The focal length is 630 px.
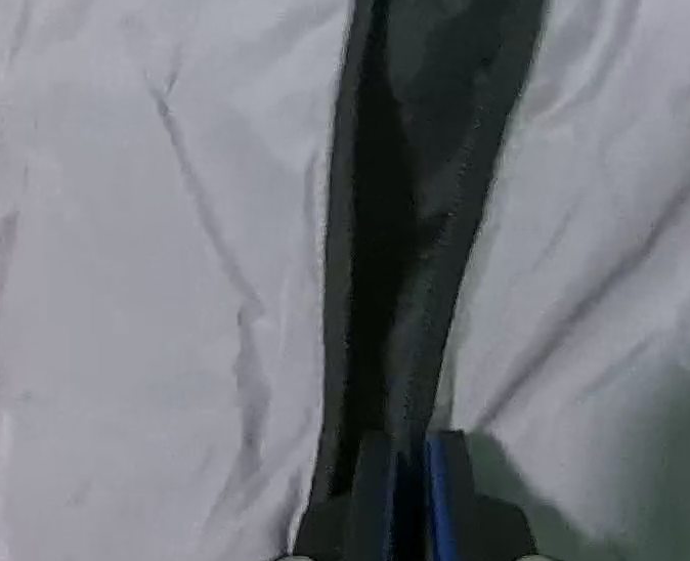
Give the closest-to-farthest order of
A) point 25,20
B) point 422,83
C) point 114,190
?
point 422,83 < point 114,190 < point 25,20

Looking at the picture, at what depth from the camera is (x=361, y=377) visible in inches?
5.13

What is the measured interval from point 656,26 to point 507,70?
0.126 feet

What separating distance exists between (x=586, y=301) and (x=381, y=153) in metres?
0.058

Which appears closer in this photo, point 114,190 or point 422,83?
point 422,83

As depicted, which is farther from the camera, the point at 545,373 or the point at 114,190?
the point at 114,190

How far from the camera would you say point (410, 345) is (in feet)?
0.416

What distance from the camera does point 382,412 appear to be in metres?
0.126

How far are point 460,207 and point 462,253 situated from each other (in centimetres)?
1.1

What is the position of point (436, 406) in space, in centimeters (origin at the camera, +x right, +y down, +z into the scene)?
(1.8, 2.5, 12.3)

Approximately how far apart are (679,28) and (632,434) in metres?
0.094

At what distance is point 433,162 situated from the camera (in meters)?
0.140

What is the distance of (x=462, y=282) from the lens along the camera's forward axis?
0.421 ft

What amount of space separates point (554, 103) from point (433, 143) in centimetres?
2.9

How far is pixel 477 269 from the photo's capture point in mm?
129

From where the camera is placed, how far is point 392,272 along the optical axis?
0.134 meters

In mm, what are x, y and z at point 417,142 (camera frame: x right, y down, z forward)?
(16, -32, 143)

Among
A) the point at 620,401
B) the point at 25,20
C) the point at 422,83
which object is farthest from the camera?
the point at 25,20

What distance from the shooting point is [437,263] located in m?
0.131

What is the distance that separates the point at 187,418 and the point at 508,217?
0.097 metres

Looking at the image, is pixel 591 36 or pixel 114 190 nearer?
pixel 591 36

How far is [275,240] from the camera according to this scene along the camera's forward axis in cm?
16.4

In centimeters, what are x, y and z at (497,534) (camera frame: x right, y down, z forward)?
(2.2, 3.7, 8.5)
